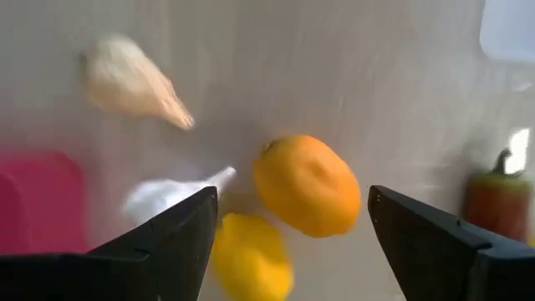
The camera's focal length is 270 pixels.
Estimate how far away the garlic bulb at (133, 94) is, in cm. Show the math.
Physical size ≈ 3.6 cm
Endpoints: (115, 111), (159, 70)
Apparent size = √((159 − 115)² + (111 − 70)²) = 60 px
Distance = focal length × physical size / apparent size = 270 × 3.6 / 60 = 16.2 cm
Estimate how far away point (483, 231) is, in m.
0.069
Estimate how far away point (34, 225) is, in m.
0.128
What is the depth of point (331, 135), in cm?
20.8
